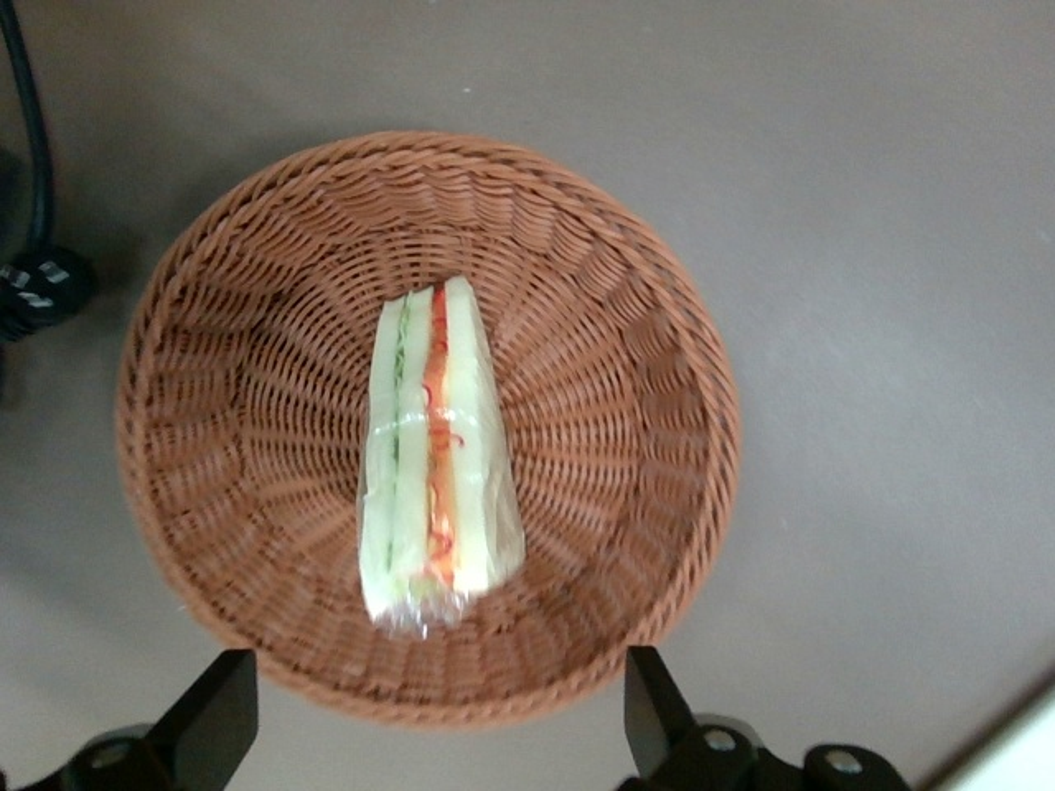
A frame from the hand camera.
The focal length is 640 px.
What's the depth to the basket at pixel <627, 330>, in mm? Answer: ~326 millimeters.
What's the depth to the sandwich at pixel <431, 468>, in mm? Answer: ~255 millimeters.
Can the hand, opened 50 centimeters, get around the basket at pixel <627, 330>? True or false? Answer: True.
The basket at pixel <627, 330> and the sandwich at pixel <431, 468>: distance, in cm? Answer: ~13.0 centimeters.
